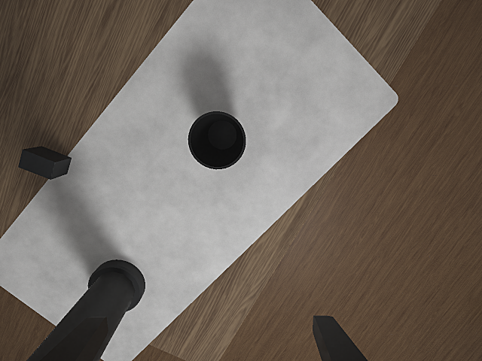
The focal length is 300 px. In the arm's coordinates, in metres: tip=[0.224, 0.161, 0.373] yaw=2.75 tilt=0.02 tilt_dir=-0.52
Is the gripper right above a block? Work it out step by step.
Block: pixel (44, 162)
Where the gripper would land: (236, 160)
Error right in the image: about -0.269 m
Error up in the image: about 0.005 m
Image right, in the arm's axes = (cos(yaw), sin(yaw)) = (cos(2.75), sin(2.75)) = (-0.924, 0.382)
Image up, in the arm's axes = (-sin(yaw), cos(yaw)) = (-0.382, -0.924)
Move = error right * image right + error up * image up = -0.269 * (-0.924, 0.382) + 0.005 * (-0.382, -0.924) = (0.247, -0.107) m
Target = tip + move = (0.224, 0.161) + (0.247, -0.107) = (0.471, 0.054) m
Length of the move = sqrt(0.247^2 + (-0.107)^2) = 0.269 m
Lined up (within 0.02 m)? 0.269 >= 0.02, so no
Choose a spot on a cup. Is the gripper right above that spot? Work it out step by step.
Cup: pixel (217, 140)
Where the gripper would land: (236, 160)
Error right in the image: about -0.029 m
Error up in the image: about 0.031 m
Image right, in the arm's axes = (cos(yaw), sin(yaw)) = (cos(2.75), sin(2.75)) = (-0.924, 0.382)
Image up, in the arm's axes = (-sin(yaw), cos(yaw)) = (-0.382, -0.924)
Move = error right * image right + error up * image up = -0.029 * (-0.924, 0.382) + 0.031 * (-0.382, -0.924) = (0.015, -0.040) m
Target = tip + move = (0.224, 0.161) + (0.015, -0.040) = (0.239, 0.121) m
Length of the move = sqrt(0.015^2 + (-0.040)^2) = 0.043 m
Lined up (within 0.02 m)? 0.043 >= 0.02, so no
